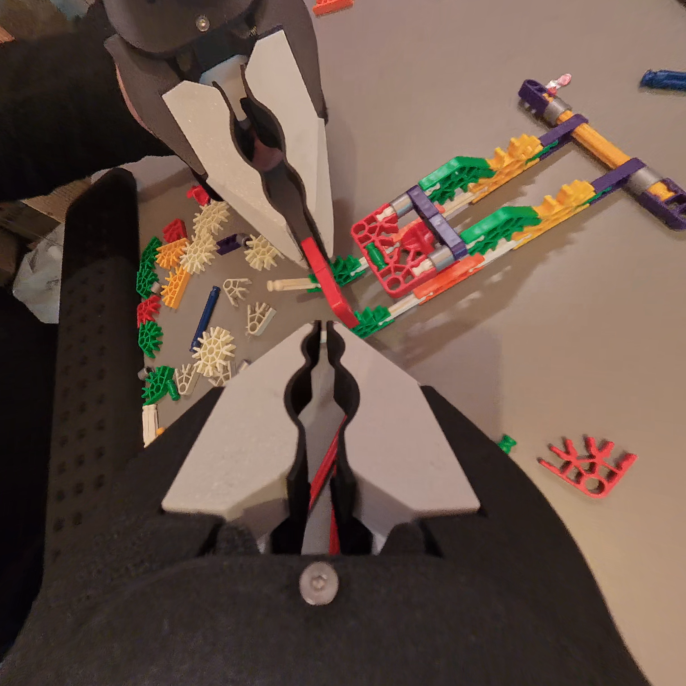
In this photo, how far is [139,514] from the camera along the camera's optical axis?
58mm

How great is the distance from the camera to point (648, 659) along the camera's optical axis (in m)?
0.122

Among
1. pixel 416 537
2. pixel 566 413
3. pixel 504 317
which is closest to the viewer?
pixel 416 537

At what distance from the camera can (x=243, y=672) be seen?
0.039 metres

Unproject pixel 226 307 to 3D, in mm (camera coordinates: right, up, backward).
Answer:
(-92, 27, -252)

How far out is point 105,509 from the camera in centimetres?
5.9

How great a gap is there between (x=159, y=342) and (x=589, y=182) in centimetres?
30.4

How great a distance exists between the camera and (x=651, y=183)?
0.522 ft

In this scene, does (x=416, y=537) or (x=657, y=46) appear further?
(x=657, y=46)

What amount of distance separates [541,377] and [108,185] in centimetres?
43.0

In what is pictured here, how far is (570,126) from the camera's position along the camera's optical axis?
0.583 feet

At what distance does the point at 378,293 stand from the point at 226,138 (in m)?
0.113

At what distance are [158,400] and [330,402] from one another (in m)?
0.153

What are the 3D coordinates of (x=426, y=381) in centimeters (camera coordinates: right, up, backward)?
(4.4, -2.1, -18.0)

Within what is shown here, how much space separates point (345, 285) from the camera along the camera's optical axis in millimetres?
216

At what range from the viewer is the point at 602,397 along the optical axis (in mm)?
149

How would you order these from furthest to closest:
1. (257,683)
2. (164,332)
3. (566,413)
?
(164,332) → (566,413) → (257,683)

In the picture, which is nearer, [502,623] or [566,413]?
[502,623]

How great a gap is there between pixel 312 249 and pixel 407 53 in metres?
0.192

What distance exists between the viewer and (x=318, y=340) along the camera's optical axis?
0.127 metres

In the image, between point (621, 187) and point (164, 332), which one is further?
point (164, 332)

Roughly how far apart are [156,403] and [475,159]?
26.8 centimetres

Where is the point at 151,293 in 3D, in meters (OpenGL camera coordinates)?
(-0.178, 0.045, -0.295)
